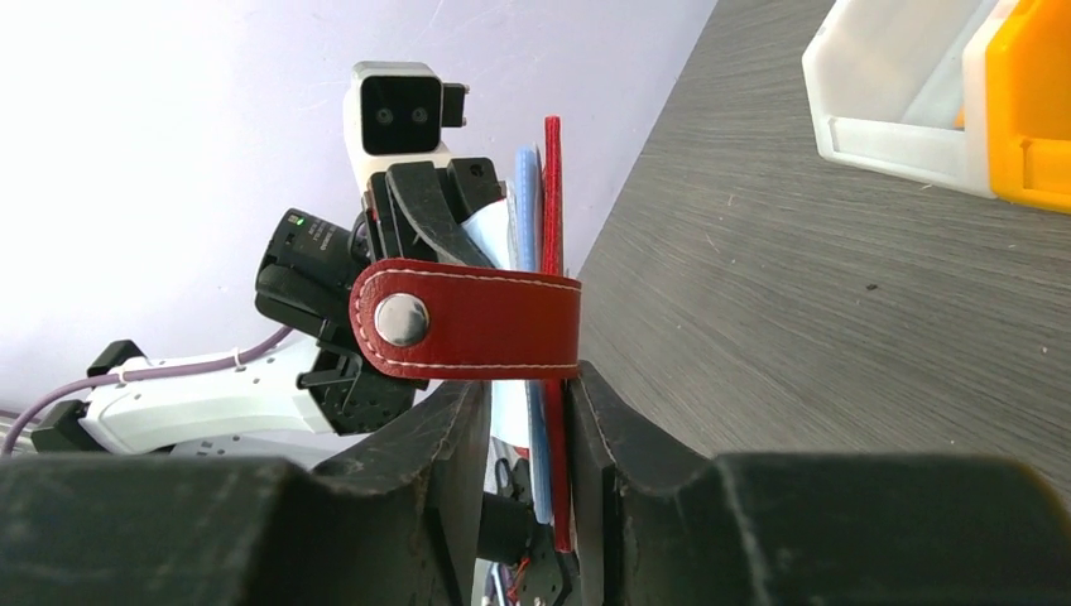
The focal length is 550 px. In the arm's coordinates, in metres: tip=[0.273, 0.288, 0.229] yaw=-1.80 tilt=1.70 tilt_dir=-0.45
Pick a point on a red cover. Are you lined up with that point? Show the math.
Red cover: pixel (552, 388)
Spot straight below the gripper: (999, 575)
Gap right in the image ≈ 0.015 m (measured parallel to the ground, though from here the point appears left of the landing spot)
Gap up in the image ≈ -0.022 m (measured parallel to the ground, though from here the point appears above the landing spot)
Image right, in the arm's axes = (cos(yaw), sin(yaw)) = (cos(-1.80), sin(-1.80)) = (-0.227, -0.974)
Image up, in the arm's axes = (-sin(yaw), cos(yaw)) = (0.974, -0.227)
Move = gap right × image right + gap up × image up = 0.015 × (-0.227, -0.974) + (-0.022) × (0.974, -0.227) = (-0.025, -0.010) m
Goal = tip + move = (0.273, 0.288) + (-0.025, -0.010) = (0.248, 0.278) m
Distance to move = √((-0.025)² + (-0.010)²) = 0.027 m
Lined up (within 0.02 m)? 0.027 ≥ 0.02, so no
